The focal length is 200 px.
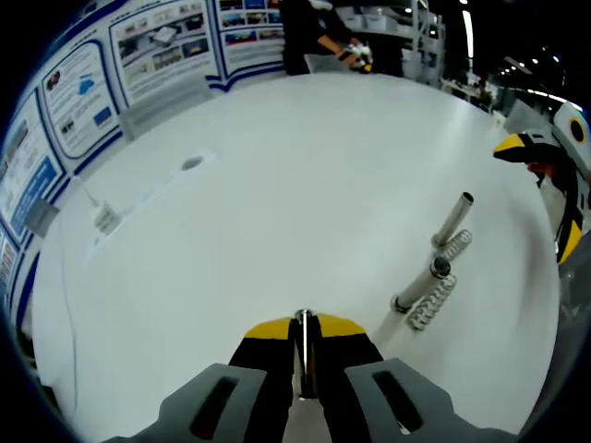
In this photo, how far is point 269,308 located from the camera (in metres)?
0.13

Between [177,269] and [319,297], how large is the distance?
126 millimetres

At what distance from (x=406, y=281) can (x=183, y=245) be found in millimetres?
200

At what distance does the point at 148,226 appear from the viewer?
0.19 m

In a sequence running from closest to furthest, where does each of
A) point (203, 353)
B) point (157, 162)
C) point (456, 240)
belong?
point (203, 353)
point (456, 240)
point (157, 162)

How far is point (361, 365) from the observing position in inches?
2.27

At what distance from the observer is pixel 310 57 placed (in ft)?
2.90

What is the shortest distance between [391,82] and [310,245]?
3.563 ft

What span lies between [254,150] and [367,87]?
630 millimetres

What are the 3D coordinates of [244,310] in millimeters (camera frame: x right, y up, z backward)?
(-39, -60, -127)

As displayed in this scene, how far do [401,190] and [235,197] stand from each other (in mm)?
182

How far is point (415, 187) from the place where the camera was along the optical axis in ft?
0.64

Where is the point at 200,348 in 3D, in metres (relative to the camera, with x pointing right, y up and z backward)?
(-0.070, -0.088, -0.108)

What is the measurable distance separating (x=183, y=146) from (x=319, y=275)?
379 mm

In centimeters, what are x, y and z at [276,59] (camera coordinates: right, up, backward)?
(-25.2, 190.2, -163.1)

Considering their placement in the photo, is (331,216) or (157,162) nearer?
(331,216)

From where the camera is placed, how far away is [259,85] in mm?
723

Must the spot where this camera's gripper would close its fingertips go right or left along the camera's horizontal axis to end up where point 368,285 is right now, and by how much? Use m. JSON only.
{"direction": "right", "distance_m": 0.047}

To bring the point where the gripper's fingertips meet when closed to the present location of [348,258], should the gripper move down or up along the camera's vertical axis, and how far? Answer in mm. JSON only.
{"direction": "up", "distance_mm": 33}

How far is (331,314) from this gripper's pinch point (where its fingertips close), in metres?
0.02

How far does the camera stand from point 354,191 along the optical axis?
0.20 meters

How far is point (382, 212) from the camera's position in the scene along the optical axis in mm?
175

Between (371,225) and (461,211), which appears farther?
(371,225)

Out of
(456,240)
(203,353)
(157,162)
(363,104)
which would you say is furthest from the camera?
(363,104)

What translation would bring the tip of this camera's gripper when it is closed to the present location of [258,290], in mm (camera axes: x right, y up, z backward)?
(-33, 11, -21)

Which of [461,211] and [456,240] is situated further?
[456,240]

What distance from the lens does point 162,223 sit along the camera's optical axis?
191 mm
